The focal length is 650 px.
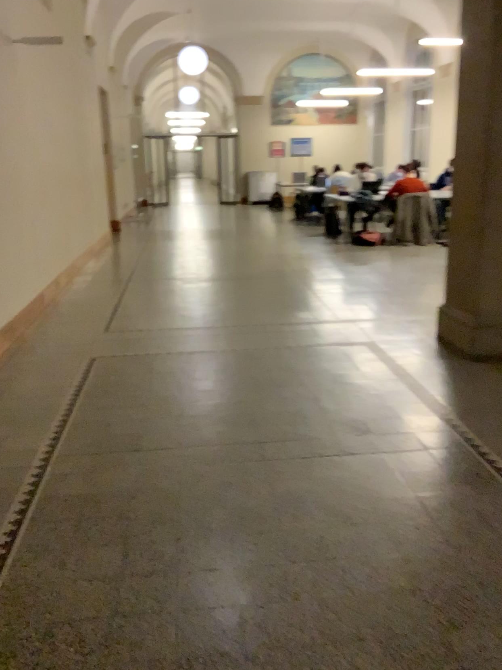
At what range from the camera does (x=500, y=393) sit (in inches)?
152

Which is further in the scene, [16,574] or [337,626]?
[16,574]

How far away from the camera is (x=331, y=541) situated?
2.44 meters

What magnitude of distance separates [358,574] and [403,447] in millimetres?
1043

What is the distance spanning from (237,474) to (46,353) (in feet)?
7.74

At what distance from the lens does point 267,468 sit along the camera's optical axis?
9.85 feet

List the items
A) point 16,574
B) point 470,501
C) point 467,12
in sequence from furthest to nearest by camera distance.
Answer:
point 467,12 > point 470,501 > point 16,574

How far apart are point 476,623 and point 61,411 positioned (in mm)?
2499

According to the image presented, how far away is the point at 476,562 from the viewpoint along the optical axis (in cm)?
229

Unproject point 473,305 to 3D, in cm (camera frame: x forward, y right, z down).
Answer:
(447, 154, -20)

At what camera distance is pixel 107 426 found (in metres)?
3.50

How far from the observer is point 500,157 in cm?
424

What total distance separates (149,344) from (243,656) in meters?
3.23

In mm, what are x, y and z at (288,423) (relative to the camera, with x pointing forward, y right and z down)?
(3502, 204, 476)

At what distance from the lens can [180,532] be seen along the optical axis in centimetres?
251

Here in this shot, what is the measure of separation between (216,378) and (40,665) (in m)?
2.45

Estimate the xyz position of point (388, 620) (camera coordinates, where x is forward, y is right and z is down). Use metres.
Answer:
(2.02, 0.42, 0.88)

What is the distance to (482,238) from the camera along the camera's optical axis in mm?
4365

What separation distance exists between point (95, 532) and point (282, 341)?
2.67 metres

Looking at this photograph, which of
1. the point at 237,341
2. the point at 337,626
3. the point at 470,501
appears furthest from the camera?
the point at 237,341

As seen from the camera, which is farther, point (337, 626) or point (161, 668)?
point (337, 626)

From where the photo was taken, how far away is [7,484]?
2.92m

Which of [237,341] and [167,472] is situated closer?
[167,472]
